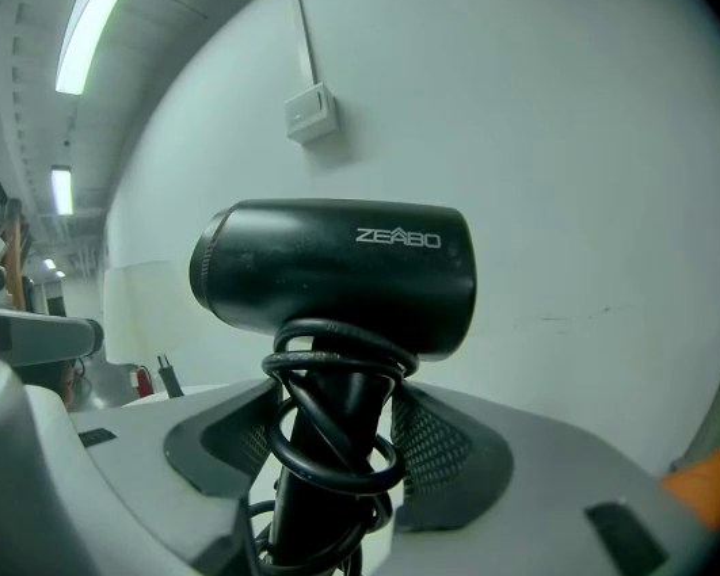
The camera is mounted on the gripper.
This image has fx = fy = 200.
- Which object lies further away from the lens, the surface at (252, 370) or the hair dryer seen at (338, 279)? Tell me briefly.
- I think the surface at (252, 370).
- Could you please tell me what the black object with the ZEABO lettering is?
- It is a hair dryer.
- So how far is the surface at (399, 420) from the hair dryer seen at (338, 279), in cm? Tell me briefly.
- ~7.8 cm
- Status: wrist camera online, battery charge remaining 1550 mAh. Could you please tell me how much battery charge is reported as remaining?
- The remaining battery charge is reported as 1550 mAh.
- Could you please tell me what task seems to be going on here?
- Handling a hair dryer
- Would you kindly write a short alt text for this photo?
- A black hair dryer with its cord wrapped around the handle, seen up close in front of a pale wall.
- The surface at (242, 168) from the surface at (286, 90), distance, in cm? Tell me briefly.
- It's about 21.2 cm.
